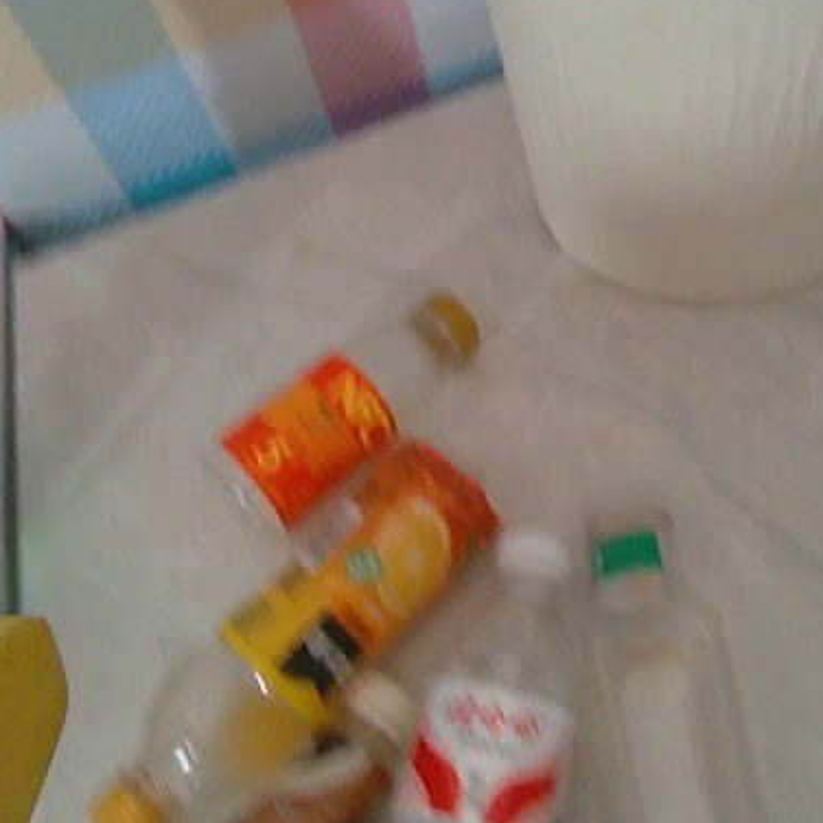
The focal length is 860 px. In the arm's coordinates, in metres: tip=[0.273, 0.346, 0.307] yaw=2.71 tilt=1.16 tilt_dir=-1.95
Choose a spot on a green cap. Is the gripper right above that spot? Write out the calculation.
Green cap: pixel (627, 554)
Spot straight below the gripper: below the picture
Error right in the picture ≈ 0.027 m
Error up in the picture ≈ 0.130 m
Picture right, in the arm's axes = (cos(yaw), sin(yaw)) = (cos(2.71), sin(2.71)) = (-0.908, 0.418)
Picture up, in the arm's axes = (-sin(yaw), cos(yaw)) = (-0.418, -0.908)
Move = error right × picture right + error up × picture up = 0.027 × (-0.908, 0.418) + 0.130 × (-0.418, -0.908) = (-0.079, -0.107) m
New position = tip + move = (0.273, 0.346) + (-0.079, -0.107) = (0.194, 0.239) m
Length of the move = √((-0.079)² + (-0.107)²) = 0.133 m
Lined up (within 0.02 m)? 0.133 ≥ 0.02, so no
